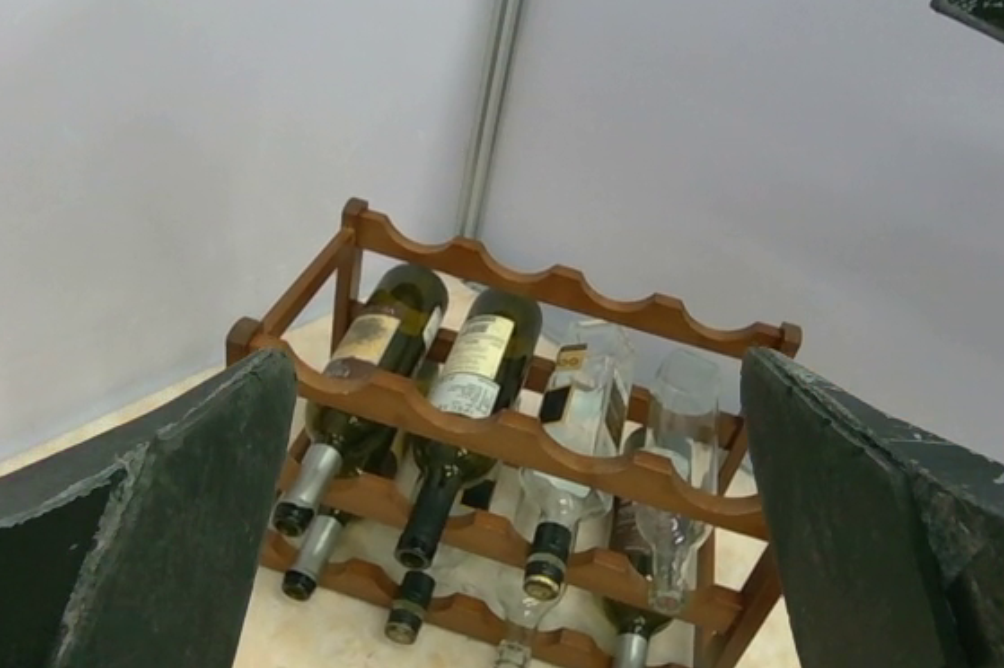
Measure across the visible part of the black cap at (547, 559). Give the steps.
Real size ≈ 5.6 cm
Edges: (539, 599), (555, 524)
Size in pixels = √((555 - 539)² + (599 - 524)²) = 77 px
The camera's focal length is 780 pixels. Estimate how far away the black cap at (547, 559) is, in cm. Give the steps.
Depth = focal length · real size / size in pixels = 780 · 5.6 / 77 = 56.7 cm
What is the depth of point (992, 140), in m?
0.72
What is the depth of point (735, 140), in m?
0.88
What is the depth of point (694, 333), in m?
0.71
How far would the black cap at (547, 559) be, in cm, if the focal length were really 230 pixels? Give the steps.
Depth = focal length · real size / size in pixels = 230 · 5.6 / 77 = 16.7 cm
